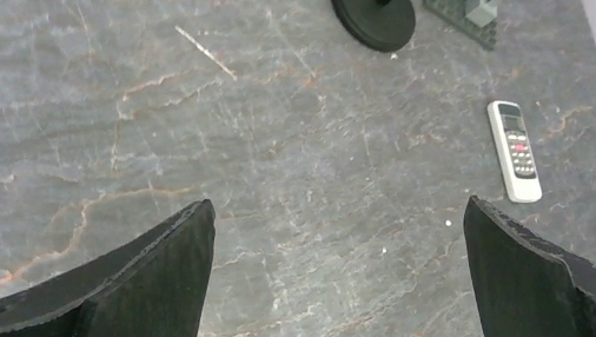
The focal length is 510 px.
(1) Which is closer to the camera if you compare point (x=85, y=130) and the remote control at (x=514, y=149)?
1. point (x=85, y=130)
2. the remote control at (x=514, y=149)
Solution: 1. point (x=85, y=130)
(2) Which is closer to the camera if you compare point (x=379, y=183) and point (x=84, y=71)?
1. point (x=379, y=183)
2. point (x=84, y=71)
Solution: 2. point (x=84, y=71)
(3) Which is closer to the camera if you compare point (x=79, y=71) and point (x=467, y=24)?
1. point (x=467, y=24)
2. point (x=79, y=71)
Solution: 2. point (x=79, y=71)
